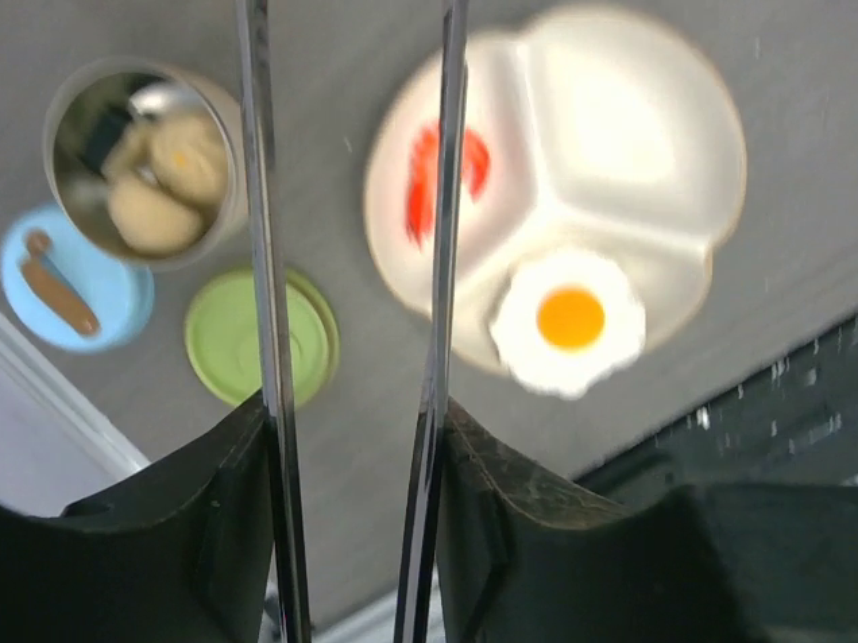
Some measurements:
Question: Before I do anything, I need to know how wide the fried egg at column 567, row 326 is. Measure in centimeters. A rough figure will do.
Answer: The fried egg at column 567, row 326: about 9 centimeters.

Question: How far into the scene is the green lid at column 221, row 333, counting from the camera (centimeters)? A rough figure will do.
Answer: 42 centimeters from the camera.

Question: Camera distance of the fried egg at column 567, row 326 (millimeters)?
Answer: 357 millimeters from the camera.

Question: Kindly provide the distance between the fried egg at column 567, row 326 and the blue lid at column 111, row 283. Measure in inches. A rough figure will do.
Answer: Straight line: 12 inches.

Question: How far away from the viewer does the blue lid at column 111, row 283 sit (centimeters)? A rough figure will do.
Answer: Depth: 41 centimeters.

